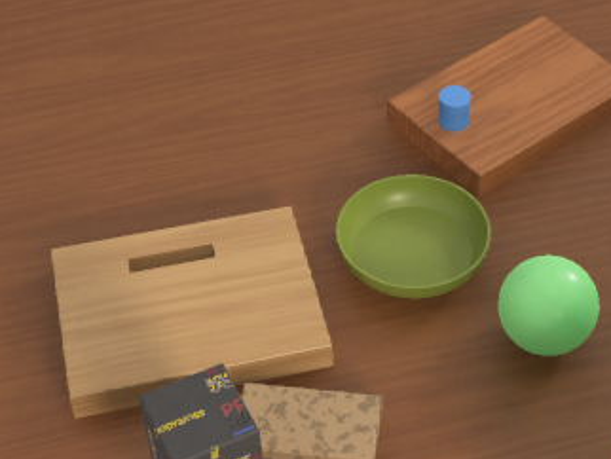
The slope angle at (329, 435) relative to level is 0°.
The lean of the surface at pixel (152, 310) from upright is 90°.
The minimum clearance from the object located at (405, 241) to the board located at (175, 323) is 13 millimeters.
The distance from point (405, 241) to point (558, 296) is 83 millimeters.
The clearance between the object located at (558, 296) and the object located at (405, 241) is 15 millimeters.
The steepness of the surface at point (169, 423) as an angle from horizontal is 0°.
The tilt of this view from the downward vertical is 43°.
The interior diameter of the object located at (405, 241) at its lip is 59 millimeters.
